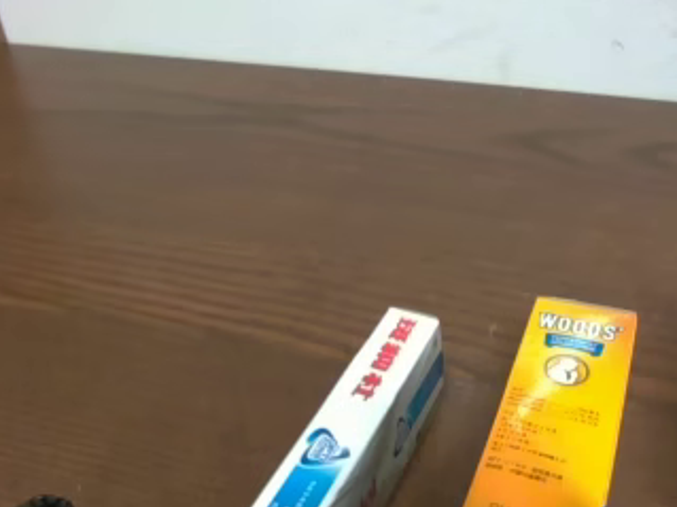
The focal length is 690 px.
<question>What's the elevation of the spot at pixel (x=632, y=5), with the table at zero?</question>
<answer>7.6 centimeters.</answer>
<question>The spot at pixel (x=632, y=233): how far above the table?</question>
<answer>0.0 centimeters.</answer>
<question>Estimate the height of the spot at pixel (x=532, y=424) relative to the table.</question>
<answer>5.8 centimeters.</answer>
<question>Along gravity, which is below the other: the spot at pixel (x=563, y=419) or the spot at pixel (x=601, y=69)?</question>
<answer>The spot at pixel (x=601, y=69).</answer>
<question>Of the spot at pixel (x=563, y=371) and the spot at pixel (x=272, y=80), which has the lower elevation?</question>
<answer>The spot at pixel (x=272, y=80).</answer>
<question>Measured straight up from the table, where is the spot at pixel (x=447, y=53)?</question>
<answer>2.6 centimeters.</answer>
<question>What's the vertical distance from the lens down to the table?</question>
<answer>24.2 centimeters.</answer>
